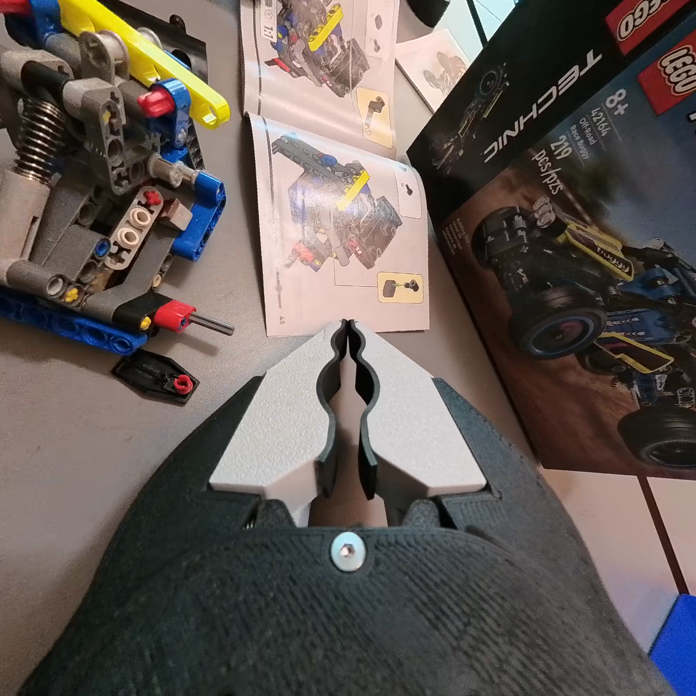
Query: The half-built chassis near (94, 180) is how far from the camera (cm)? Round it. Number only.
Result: 9
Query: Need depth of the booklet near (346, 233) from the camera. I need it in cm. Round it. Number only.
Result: 16
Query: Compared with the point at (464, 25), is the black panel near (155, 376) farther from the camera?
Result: no
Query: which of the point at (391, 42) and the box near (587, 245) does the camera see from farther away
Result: point at (391, 42)
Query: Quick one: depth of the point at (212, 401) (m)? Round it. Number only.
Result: 0.12
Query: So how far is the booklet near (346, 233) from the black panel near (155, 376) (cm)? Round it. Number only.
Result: 12
